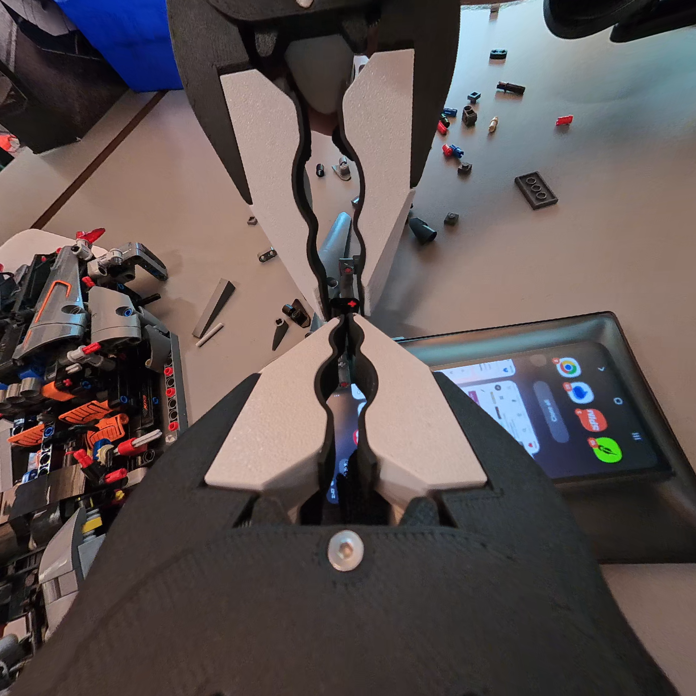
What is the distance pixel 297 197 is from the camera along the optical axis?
0.119 m

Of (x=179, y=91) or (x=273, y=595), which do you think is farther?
(x=179, y=91)

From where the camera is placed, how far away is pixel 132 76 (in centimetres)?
39.0

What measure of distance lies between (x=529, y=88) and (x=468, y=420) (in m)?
0.333

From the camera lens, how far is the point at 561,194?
0.208 meters

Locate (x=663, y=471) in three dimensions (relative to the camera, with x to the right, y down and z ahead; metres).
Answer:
(0.134, 0.053, 0.125)

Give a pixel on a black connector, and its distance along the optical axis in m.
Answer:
[346, 303], 0.149 m

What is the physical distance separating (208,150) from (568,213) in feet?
1.145

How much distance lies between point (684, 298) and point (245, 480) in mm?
240

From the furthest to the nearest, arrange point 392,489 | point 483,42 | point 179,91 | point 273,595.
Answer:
point 179,91, point 483,42, point 392,489, point 273,595

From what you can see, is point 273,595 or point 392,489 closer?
point 273,595

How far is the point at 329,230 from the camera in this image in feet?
0.781

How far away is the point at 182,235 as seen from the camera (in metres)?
0.270

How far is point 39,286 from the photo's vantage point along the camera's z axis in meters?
0.187

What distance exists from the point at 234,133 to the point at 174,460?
0.114m

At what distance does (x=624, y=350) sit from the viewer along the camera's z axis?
149mm

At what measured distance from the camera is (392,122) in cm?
10.5

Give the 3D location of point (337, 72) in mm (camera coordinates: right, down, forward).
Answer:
(-4, -109, 116)
